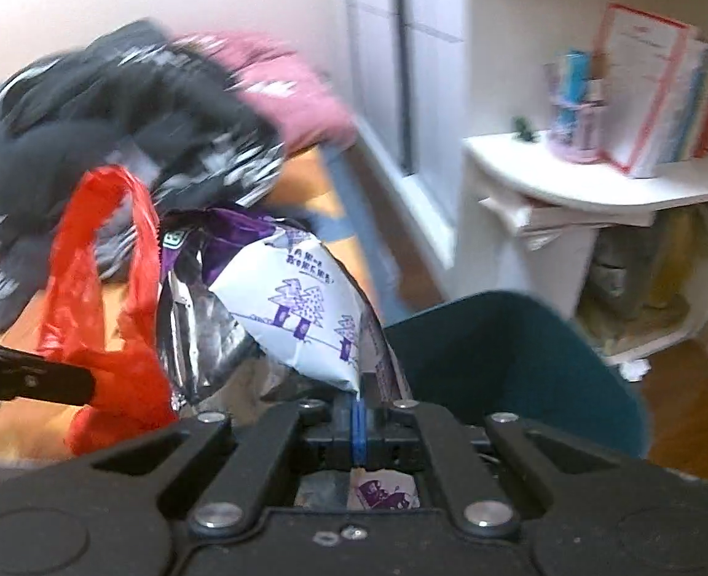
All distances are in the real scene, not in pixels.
- Say how far the point at [646, 146] is from the point at [316, 223].
- 53.8 centimeters
- Looking at this photo, would you say the point at [45, 223] is nearer to the camera than the point at [286, 382]?
- no
- 100 centimeters: is the point at [316, 223] farther than that from the camera?
- no
- Give the depth of the point at [89, 91] relative to the camera.
- 55.1 centimeters
- Taking depth into account, what's the distance between the point at [89, 91] and the point at [275, 95]?
- 36.0 centimeters
